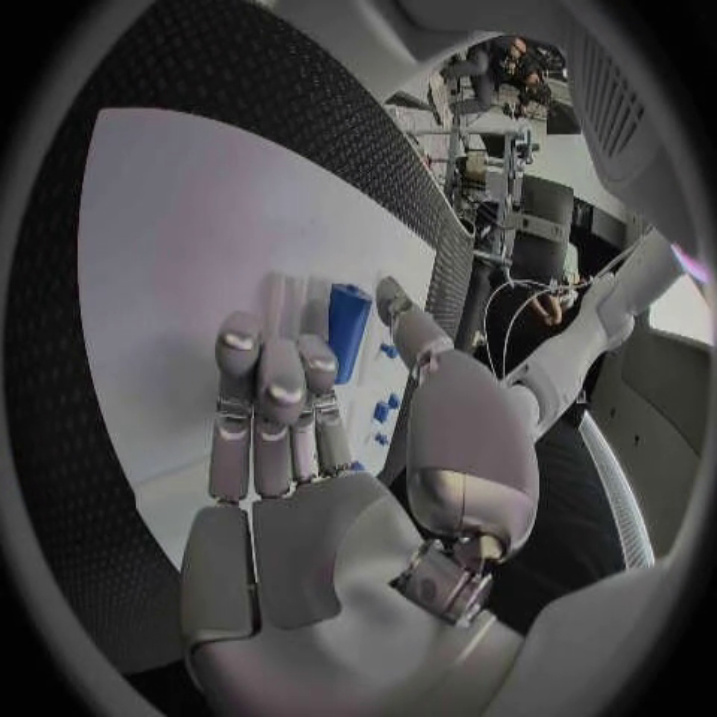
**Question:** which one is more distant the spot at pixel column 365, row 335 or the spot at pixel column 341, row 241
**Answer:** The spot at pixel column 365, row 335

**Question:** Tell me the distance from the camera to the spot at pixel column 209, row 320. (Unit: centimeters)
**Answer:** 10.2 cm

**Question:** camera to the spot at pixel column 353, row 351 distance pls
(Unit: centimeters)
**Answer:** 16.5 cm

